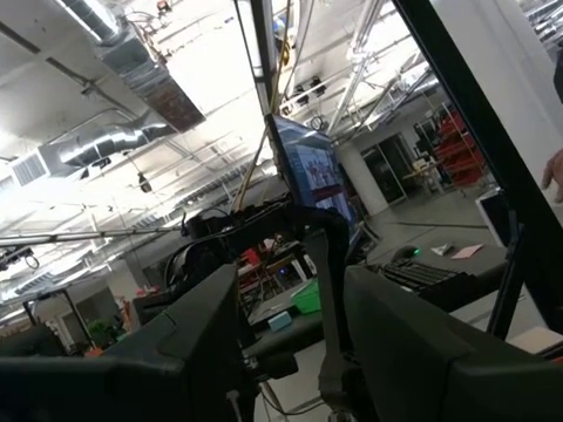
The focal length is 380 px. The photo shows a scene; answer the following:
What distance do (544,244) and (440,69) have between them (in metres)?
0.306

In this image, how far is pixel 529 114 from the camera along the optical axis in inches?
133.90

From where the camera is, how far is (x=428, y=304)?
0.080 metres

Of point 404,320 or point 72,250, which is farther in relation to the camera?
point 72,250

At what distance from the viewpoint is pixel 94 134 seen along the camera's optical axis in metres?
3.308

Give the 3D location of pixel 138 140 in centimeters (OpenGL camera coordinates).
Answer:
(-137.6, 68.3, -358.5)

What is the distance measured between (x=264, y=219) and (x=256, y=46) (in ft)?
7.271

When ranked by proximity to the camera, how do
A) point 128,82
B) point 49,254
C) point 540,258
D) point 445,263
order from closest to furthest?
point 540,258, point 445,263, point 128,82, point 49,254

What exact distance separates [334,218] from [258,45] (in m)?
2.161

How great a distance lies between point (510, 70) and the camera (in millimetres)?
3427

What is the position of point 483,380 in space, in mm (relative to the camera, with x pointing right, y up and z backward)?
(27, -22, -51)

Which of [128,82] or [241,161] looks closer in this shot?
[128,82]

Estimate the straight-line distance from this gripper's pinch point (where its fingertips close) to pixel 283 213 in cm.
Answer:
50.0

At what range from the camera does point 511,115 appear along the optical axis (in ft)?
11.266

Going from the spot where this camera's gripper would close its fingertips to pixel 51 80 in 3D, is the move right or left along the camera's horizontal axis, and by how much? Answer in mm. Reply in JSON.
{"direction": "left", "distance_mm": 1764}

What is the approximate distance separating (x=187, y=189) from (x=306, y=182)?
4533mm

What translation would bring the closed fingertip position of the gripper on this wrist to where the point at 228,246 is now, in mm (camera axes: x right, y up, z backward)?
(-80, -31, -427)

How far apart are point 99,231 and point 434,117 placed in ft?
15.746

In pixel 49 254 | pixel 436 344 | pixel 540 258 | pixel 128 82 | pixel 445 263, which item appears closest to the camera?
pixel 436 344

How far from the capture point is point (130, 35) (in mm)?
2326

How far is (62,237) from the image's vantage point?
183.88 inches

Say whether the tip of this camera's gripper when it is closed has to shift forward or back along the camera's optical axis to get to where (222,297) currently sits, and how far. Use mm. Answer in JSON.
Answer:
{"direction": "back", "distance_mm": 28}

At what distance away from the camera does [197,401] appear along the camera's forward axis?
0.202 ft

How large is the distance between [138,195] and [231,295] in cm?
549.5

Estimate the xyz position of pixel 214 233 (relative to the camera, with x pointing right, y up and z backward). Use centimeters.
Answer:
(-9.4, -3.2, -52.3)

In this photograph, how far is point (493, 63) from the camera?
345.4 cm

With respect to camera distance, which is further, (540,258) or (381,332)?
(540,258)
